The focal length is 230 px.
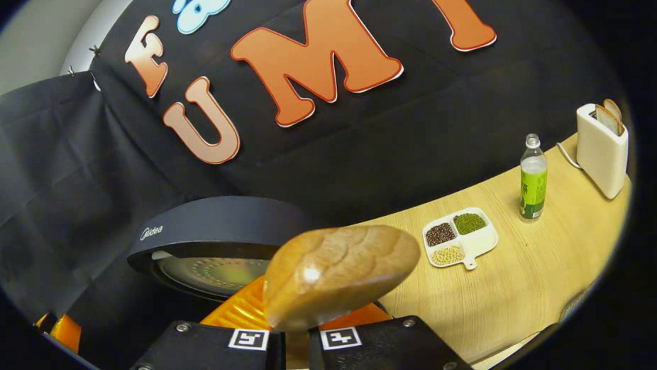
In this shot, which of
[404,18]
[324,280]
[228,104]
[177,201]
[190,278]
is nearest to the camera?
[324,280]

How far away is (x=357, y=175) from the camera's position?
0.648 metres

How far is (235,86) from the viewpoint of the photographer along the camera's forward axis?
0.528m

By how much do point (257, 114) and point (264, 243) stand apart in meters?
0.553

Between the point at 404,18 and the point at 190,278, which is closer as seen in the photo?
the point at 190,278

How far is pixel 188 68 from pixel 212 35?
0.143 m

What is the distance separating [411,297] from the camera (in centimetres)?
37.9

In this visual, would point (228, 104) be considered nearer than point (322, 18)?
No

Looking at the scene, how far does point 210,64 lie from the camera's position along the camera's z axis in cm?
49.2

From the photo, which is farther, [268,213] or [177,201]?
[177,201]

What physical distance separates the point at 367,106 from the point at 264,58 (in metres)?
0.293

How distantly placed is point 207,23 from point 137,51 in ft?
1.156

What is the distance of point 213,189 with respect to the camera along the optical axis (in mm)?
764

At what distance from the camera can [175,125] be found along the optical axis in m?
0.623

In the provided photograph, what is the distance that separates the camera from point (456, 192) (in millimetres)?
608

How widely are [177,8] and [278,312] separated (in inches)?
33.41

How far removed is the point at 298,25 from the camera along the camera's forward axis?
0.416 meters

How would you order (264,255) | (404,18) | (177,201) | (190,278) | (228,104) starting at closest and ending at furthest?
(264,255) → (190,278) → (404,18) → (228,104) → (177,201)

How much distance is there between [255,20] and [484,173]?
794 millimetres

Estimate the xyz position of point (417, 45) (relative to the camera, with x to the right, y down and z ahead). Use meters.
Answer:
(0.232, -0.362, 0.417)

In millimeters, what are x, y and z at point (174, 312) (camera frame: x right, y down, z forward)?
(-580, 614, 621)

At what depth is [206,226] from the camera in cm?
10.7

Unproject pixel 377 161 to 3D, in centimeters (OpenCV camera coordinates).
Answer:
(13.7, -7.0, 61.3)
